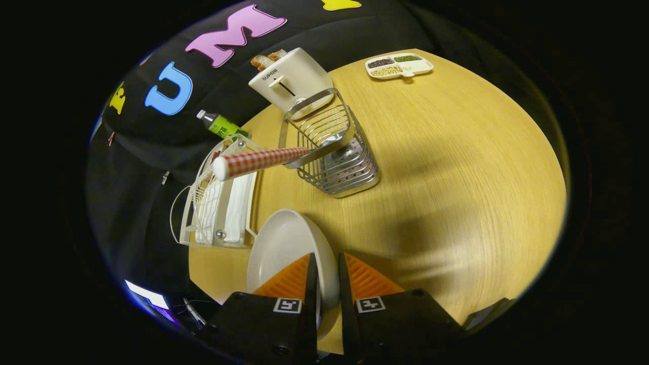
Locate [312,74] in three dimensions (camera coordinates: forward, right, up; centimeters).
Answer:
(24.4, -3.2, 25.2)

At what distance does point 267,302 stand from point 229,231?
1.051 ft

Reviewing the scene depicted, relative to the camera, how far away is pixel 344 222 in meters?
0.191

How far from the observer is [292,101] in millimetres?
285

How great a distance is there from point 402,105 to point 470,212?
0.704ft

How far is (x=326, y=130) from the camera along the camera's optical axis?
0.946 ft

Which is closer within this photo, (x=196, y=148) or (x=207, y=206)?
(x=207, y=206)

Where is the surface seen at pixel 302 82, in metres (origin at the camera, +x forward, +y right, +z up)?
(0.248, -0.050, 0.229)

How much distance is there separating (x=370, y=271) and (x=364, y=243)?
0.061 meters

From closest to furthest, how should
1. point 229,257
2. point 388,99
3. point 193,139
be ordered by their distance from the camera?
1. point 388,99
2. point 229,257
3. point 193,139

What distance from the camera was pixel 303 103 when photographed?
0.563 ft

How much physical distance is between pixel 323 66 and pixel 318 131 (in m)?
0.432

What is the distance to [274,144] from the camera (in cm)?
37.6

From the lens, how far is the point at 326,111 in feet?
1.021

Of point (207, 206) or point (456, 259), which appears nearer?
point (456, 259)

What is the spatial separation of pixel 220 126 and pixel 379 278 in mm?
528

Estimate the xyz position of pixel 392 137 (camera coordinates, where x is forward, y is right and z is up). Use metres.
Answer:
(0.206, 0.087, 0.081)

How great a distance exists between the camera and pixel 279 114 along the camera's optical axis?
0.440 metres

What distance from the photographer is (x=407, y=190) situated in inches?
6.44

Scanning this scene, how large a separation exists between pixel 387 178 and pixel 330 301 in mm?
155

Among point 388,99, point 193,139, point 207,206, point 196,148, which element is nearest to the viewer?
point 388,99

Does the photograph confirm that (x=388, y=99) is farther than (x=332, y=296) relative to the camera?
Yes

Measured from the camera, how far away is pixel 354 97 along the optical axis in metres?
0.297
